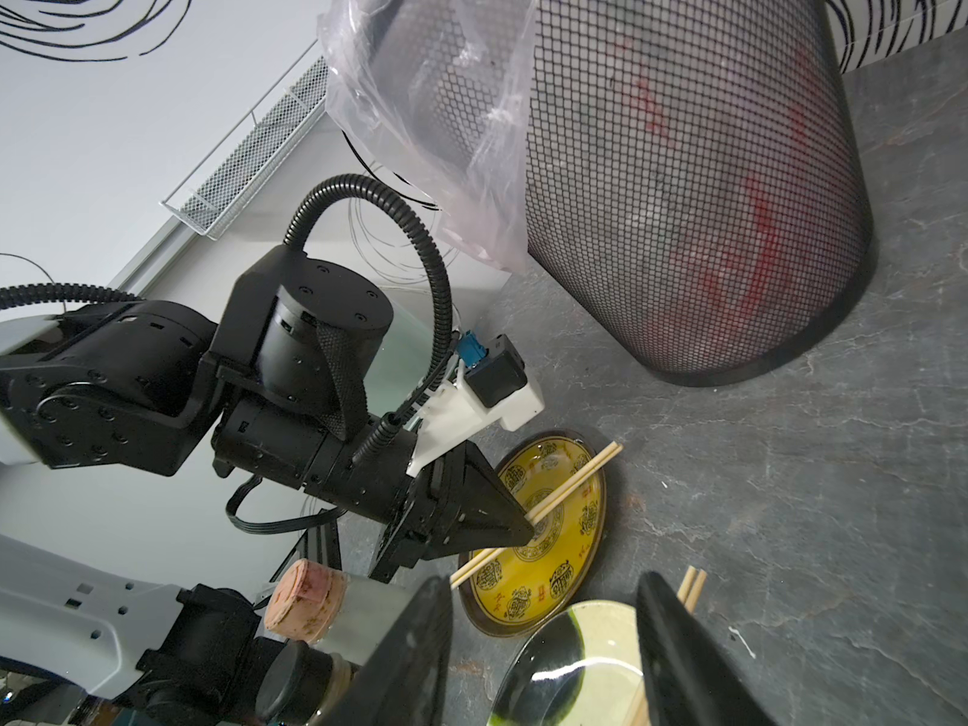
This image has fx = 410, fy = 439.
Operator: how far left-right is the yellow patterned dish at 519,591 relative to the hand
Tell me briefly.
Robot: Approximately 0.018 m to the left.
Operator: For the packaging at 430,64, give the up-or-down offset from the gripper's boresight in the wrist image. Tell me briefly.
Robot: Just 0.114 m up.
Operator: if the hand moves 0.077 m straight ahead, does it still fall short of the stick at 559,495
Robot: yes
Operator: What's the left-right separation from the fingertips to the packaging at 430,64? Tell me briefly.
Robot: Should be 0.045 m to the left.
Operator: Align with the stick at 559,495: left or right? Tell me briefly.
Robot: My answer: right.
